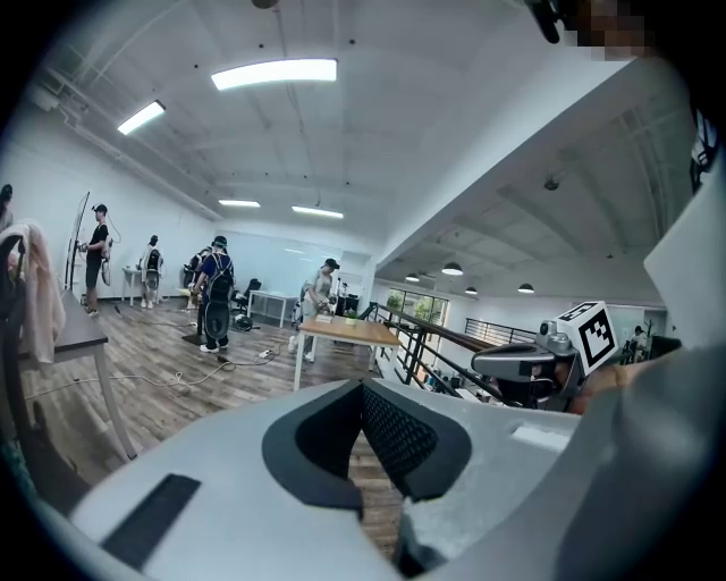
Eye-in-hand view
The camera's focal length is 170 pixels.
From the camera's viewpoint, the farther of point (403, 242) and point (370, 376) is point (403, 242).
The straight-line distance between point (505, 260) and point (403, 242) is 532 centimeters.
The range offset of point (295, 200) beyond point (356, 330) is 280 centimeters.
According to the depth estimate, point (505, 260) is 533 centimeters from the camera.
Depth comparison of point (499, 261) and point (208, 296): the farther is point (499, 261).
